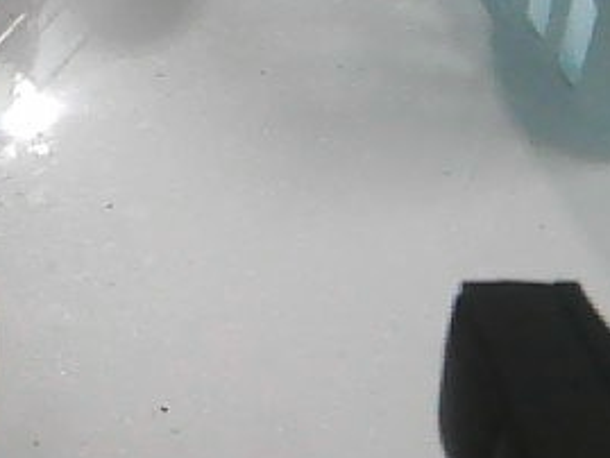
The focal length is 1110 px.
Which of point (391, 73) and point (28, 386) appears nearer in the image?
point (28, 386)

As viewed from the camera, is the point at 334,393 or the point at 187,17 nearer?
the point at 334,393

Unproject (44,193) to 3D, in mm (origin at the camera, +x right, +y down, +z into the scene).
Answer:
(-86, -11, 362)

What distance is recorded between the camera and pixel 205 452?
0.331 m

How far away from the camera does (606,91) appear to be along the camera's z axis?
12.88 inches

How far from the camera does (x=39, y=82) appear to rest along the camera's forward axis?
1.242 ft

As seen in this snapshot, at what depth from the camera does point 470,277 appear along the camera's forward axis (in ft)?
1.155

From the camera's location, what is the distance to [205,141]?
370 mm

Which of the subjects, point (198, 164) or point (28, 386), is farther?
point (198, 164)

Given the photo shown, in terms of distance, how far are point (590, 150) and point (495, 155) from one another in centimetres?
3.0

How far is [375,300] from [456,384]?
0.237 meters

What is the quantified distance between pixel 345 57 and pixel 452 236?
0.241ft

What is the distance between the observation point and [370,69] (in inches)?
14.97

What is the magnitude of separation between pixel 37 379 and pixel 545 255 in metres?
0.160

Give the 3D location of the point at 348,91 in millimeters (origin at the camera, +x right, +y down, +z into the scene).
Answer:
(15, -46, 377)

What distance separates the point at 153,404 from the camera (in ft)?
1.103

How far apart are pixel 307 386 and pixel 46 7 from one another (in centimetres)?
16.5

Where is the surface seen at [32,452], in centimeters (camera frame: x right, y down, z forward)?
(-7.9, 6.5, 33.1)

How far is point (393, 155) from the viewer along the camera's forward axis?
1.206 feet

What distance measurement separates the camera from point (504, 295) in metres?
0.112
